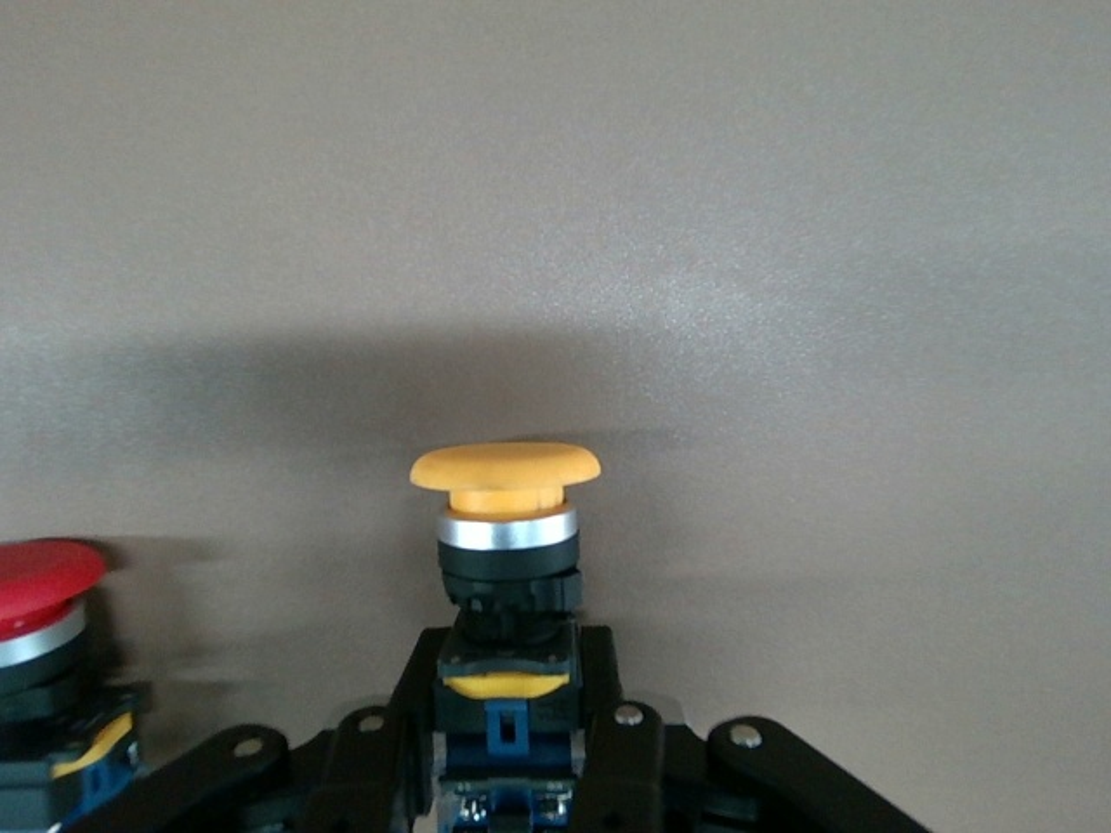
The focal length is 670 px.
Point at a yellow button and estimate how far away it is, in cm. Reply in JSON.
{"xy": [507, 481], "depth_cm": 13.2}
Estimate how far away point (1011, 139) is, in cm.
15.9
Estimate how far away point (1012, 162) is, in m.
0.16
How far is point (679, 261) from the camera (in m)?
0.16
